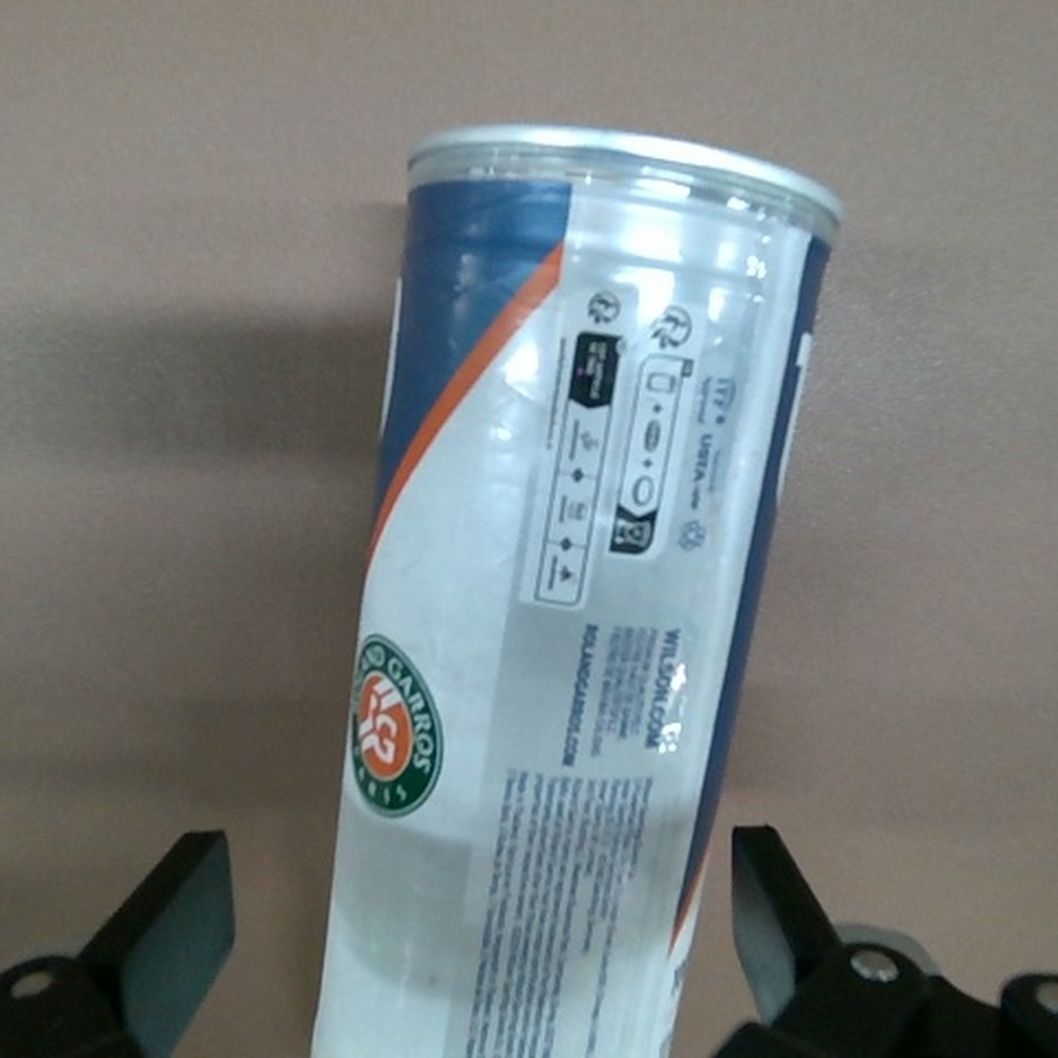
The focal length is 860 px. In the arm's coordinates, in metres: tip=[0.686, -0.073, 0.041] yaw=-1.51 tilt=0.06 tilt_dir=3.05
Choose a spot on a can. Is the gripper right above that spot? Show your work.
Can: pixel (609, 287)
Spot straight below the gripper: (482, 842)
Gap right in the picture ≈ 0.022 m
Gap up in the picture ≈ 0.100 m
Picture right, in the arm's axes = (cos(yaw), sin(yaw)) = (cos(-1.51), sin(-1.51)) = (0.061, -0.998)
Picture up, in the arm's axes = (-sin(yaw), cos(yaw)) = (0.998, 0.061)
Move = gap right × picture right + gap up × picture up = 0.022 × (0.061, -0.998) + 0.100 × (0.998, 0.061) = (0.101, -0.016) m
Goal = tip + move = (0.686, -0.073) + (0.101, -0.016) = (0.787, -0.089) m
Distance to move = √(0.101² + (-0.016)²) = 0.102 m
Lined up (within 0.02 m)? 0.102 ≥ 0.02, so no
